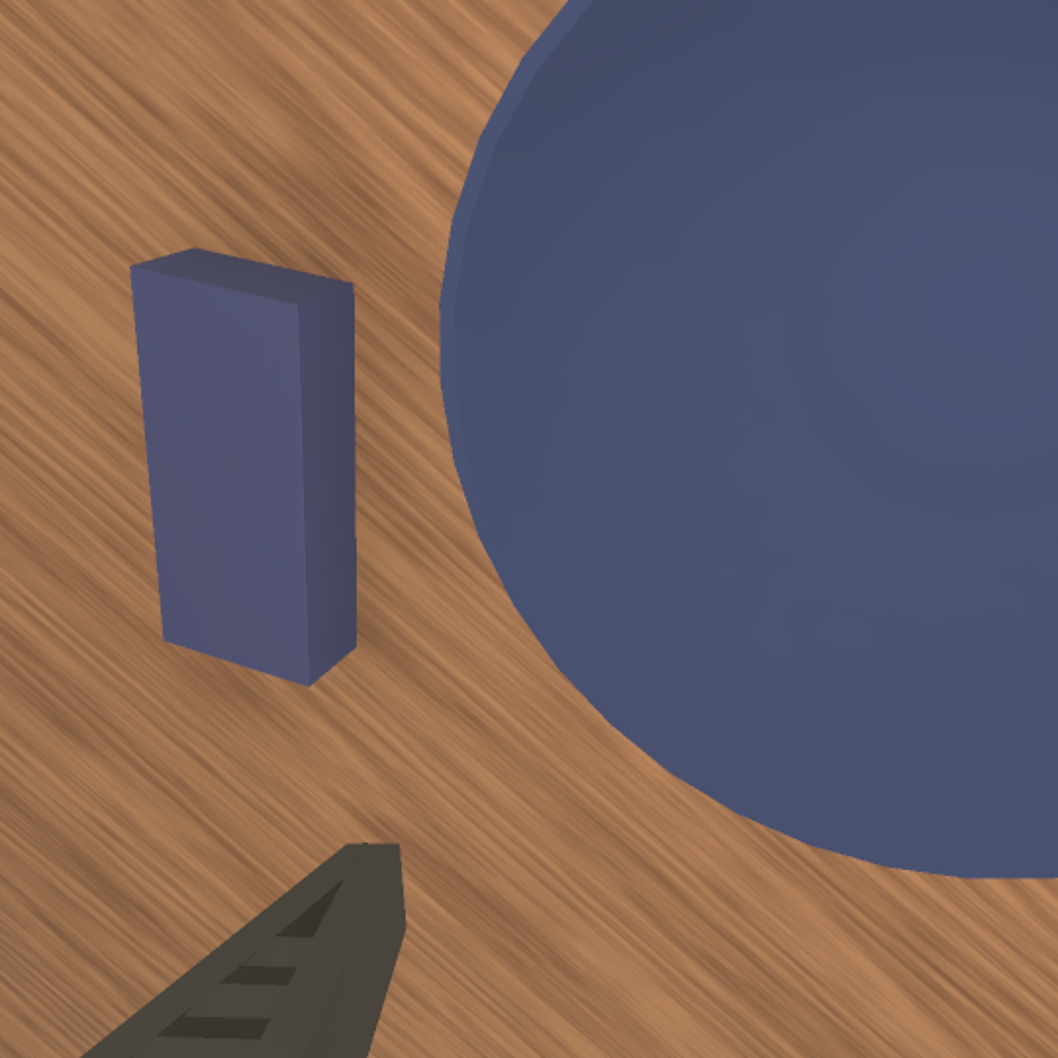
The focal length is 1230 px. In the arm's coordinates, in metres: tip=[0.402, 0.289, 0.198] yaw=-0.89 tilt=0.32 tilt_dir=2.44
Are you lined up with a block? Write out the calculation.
Block: at (251, 459)
Where the gripper would land: (998, 388)
Offset right in the picture ≈ -0.166 m
Offset up in the picture ≈ -0.032 m
Picture right, in the arm's axes = (cos(yaw), sin(yaw)) = (cos(-0.89), sin(-0.89)) = (0.629, -0.777)
Picture up, in the arm's axes = (-sin(yaw), cos(yaw)) = (0.777, 0.629)
Move = offset right * picture right + offset up * picture up = -0.166 * (0.629, -0.777) + (-0.032) * (0.777, 0.629) = (-0.129, 0.109) m
Goal = tip + move = (0.402, 0.289) + (-0.129, 0.109) = (0.273, 0.398) m
Length of the move = sqrt((-0.129)^2 + 0.109^2) = 0.169 m
Lined up (within 0.02 m)? 0.169 >= 0.02, so no
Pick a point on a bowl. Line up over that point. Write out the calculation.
Bowl: at (947, 408)
Where the gripper would land: (998, 388)
Offset right in the picture ≈ -0.009 m
Offset up in the picture ≈ -0.005 m
Picture right, in the arm's axes = (cos(yaw), sin(yaw)) = (cos(-0.89), sin(-0.89)) = (0.629, -0.777)
Picture up, in the arm's axes = (-sin(yaw), cos(yaw)) = (0.777, 0.629)
Move = offset right * picture right + offset up * picture up = -0.009 * (0.629, -0.777) + (-0.005) * (0.777, 0.629) = (-0.010, 0.004) m
Goal = tip + move = (0.402, 0.289) + (-0.010, 0.004) = (0.392, 0.293) m
Length of the move = sqrt((-0.010)^2 + 0.004^2) = 0.011 m
Lined up already (within 0.02 m)? 0.011 < 0.02, so yes
